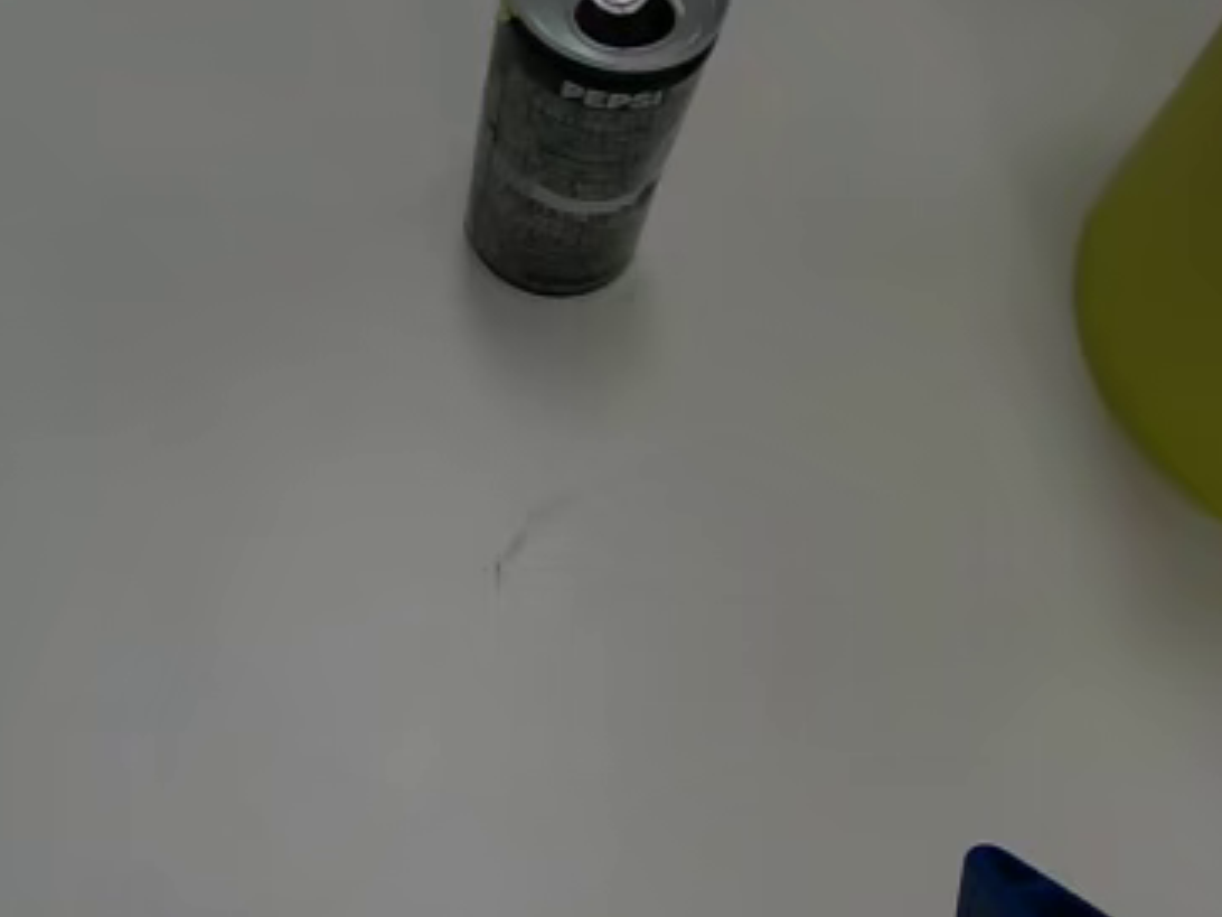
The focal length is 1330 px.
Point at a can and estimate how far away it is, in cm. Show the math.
Location: (599, 41)
Edges: (490, 62), (678, 124)
Apparent span = √((678 − 490)² + (124 − 62)²) = 198 px
Actual span ≈ 4.7 cm
Distance = focal length × actual span ÷ apparent span = 1330 × 4.7 ÷ 198 = 31.6 cm
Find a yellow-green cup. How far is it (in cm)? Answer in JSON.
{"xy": [1180, 273], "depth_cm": 35.1}
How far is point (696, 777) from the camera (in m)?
0.335
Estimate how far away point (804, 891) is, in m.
0.328
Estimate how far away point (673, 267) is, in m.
0.390
